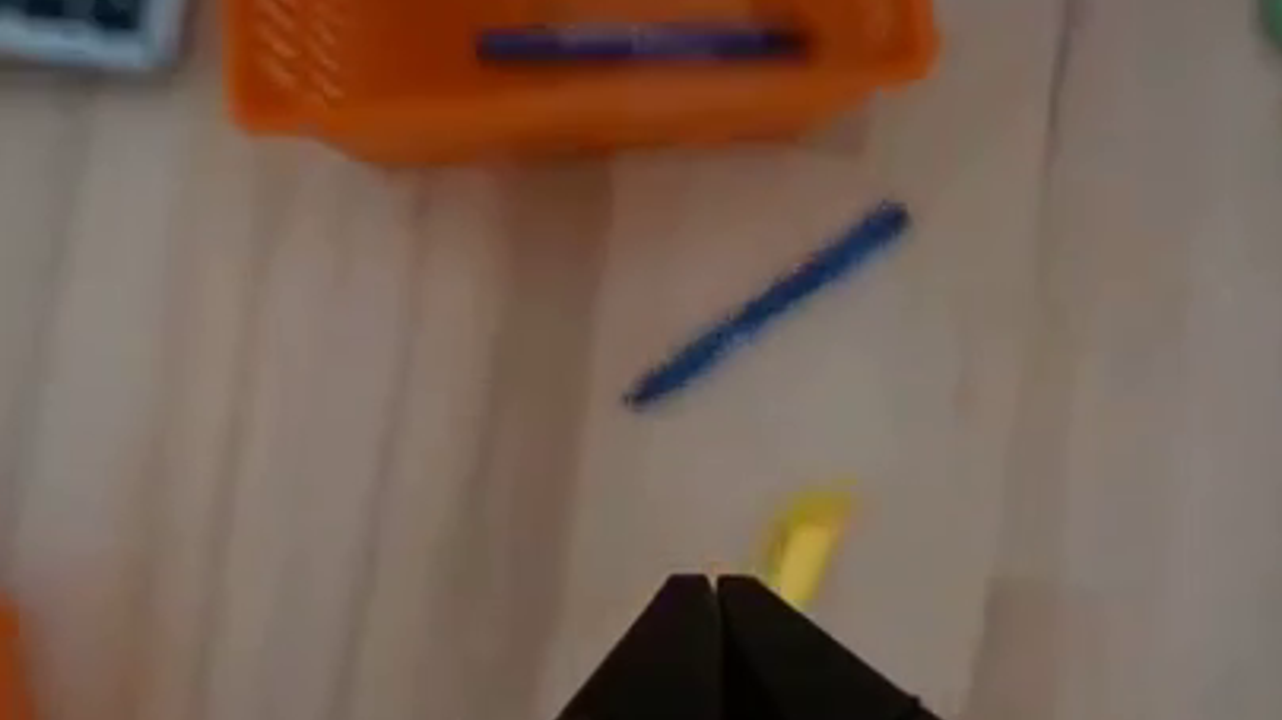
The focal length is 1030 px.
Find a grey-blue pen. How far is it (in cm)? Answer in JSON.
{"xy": [864, 242], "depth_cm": 27.0}
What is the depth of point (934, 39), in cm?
21.9
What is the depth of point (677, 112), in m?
0.24
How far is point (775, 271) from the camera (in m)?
0.27
